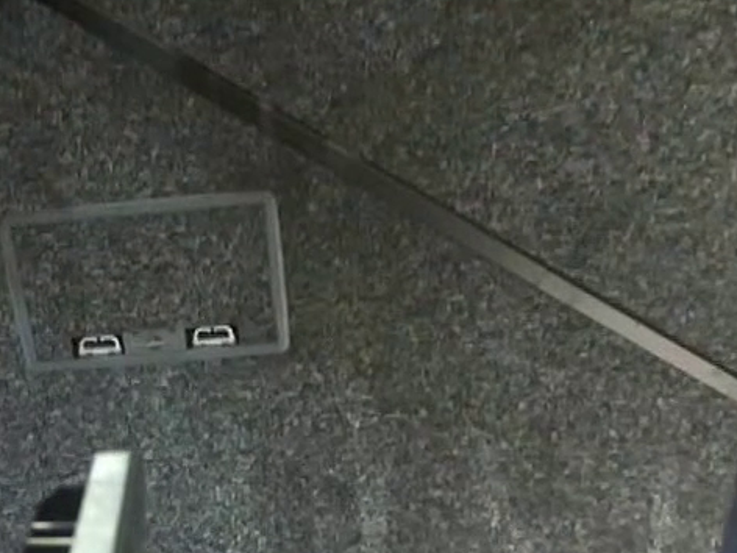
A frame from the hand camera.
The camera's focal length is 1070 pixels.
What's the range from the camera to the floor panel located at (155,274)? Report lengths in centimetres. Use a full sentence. The floor panel located at (155,274) appears at a camera distance of 131.4 centimetres.
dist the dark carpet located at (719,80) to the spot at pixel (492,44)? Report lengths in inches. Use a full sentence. Going straight from the dark carpet located at (719,80) to the spot at pixel (492,44) covers 10.2 inches.
